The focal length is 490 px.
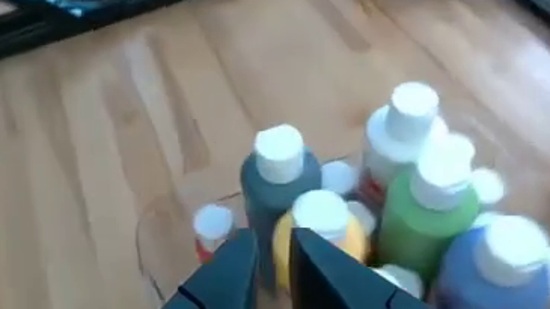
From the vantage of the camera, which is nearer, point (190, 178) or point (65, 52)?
point (190, 178)

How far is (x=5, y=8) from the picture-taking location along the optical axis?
65.6 cm

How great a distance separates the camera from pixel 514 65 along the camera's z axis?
544mm

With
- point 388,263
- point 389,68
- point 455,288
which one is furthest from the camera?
point 389,68

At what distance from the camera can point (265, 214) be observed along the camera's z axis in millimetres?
295

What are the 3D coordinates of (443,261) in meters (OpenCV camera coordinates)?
(0.089, 0.057, 0.267)

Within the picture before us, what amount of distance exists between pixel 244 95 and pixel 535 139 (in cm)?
28.8

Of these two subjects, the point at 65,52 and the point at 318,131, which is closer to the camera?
the point at 318,131

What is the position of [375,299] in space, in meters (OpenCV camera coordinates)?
(0.015, 0.021, 0.072)

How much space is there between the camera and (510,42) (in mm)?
567

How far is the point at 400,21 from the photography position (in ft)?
1.98

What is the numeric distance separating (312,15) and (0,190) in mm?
410

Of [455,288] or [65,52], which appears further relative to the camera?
[65,52]

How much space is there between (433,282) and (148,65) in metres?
0.42

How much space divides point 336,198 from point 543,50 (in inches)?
16.68

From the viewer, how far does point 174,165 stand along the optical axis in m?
0.48

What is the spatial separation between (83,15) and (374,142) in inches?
18.18

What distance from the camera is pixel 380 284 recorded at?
0.08 meters

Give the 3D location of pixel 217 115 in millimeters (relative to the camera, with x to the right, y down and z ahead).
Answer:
(-62, -42, 521)

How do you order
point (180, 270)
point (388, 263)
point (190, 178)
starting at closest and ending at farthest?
point (388, 263)
point (180, 270)
point (190, 178)

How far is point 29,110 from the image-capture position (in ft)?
1.77

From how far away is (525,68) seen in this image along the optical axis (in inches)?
21.24

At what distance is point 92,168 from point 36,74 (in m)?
0.18
